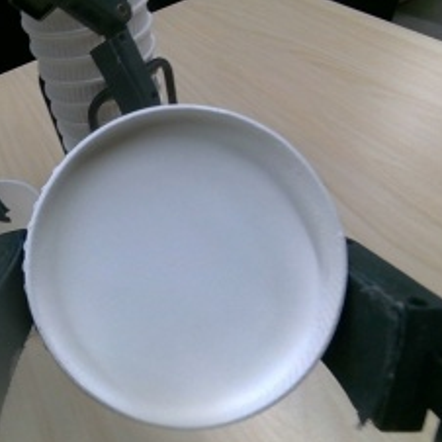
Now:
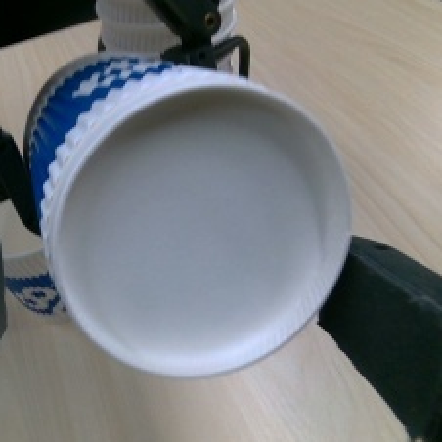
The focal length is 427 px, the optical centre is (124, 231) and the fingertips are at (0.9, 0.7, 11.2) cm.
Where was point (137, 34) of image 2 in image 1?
[74, 66]
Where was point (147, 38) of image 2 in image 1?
[83, 68]
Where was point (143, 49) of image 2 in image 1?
[81, 78]
